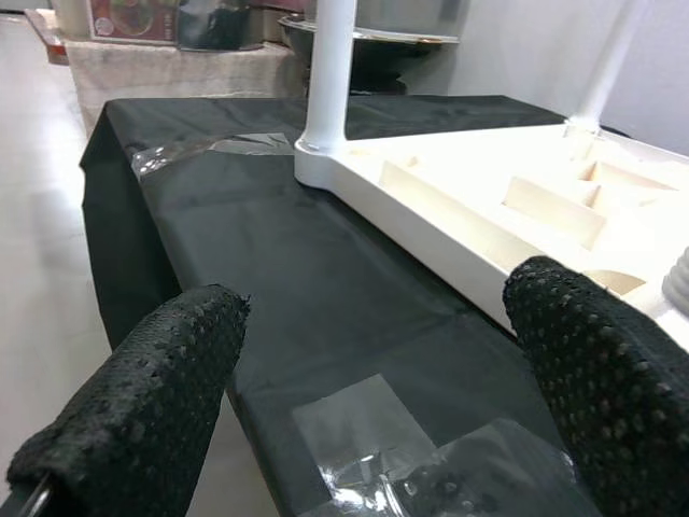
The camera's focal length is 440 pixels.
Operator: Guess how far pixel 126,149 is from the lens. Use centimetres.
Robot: roughly 47.3 centimetres
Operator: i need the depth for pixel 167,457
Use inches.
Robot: roughly 2.6 inches
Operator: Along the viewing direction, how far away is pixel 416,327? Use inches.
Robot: roughly 10.4 inches
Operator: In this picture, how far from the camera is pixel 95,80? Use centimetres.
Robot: roughly 93.5 centimetres
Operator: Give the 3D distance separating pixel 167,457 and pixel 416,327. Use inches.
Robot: roughly 8.3 inches
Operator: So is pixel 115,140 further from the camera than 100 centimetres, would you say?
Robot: no
